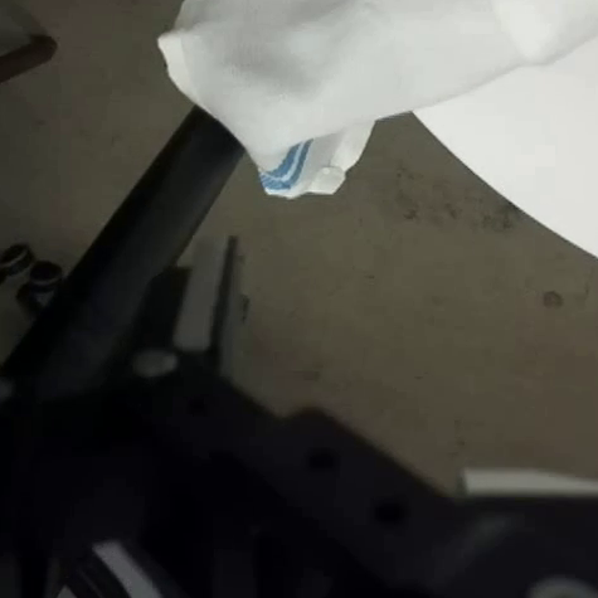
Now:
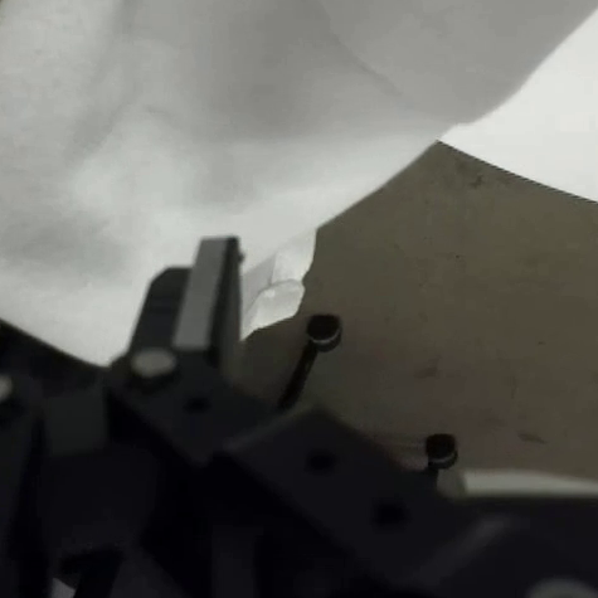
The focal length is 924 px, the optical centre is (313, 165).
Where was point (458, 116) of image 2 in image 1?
[525, 59]
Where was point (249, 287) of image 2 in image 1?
[320, 158]
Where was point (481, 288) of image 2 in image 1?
[384, 312]
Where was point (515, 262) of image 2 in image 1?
[421, 297]
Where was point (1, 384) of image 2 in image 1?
on the gripper
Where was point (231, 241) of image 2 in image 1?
on the gripper
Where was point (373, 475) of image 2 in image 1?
on the gripper
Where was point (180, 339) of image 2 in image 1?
on the gripper
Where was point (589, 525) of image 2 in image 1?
on the gripper
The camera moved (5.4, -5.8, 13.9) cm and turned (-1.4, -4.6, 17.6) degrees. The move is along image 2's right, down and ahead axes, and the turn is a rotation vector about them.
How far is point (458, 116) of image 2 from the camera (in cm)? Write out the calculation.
Match in image 1: (525, 59)
Lens distortion: small
Without the rotation = (525, 59) rotated by (1.4, 4.6, -17.6) degrees = (558, -38)
Parallax in y = -38 − 116 = -154 px
Pixels from centre = -38 − 165 = -203 px
Depth = (focal length × move down − pixels from centre × move ahead) / parallax = (924 × (-5.8) − (-203) × 13.9) / (-154) = (-5359.2 − (-2821.7)) / (-154) = -2537.5 / (-154) = 16.5 cm
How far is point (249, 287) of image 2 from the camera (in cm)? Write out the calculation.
Match in image 1: (320, 158)
Lens distortion: small
Without the rotation = (320, 158) rotated by (1.4, 4.6, -17.6) degrees = (387, 123)
Parallax in y = 123 − 287 = -164 px
Pixels from centre = 123 − 165 = -42 px
Depth = (focal length × move down − pixels from centre × move ahead) / parallax = (924 × (-5.8) − (-42) × 13.9) / (-164) = (-5359.2 − (-583.8)) / (-164) = -4775.4 / (-164) = 29.1 cm
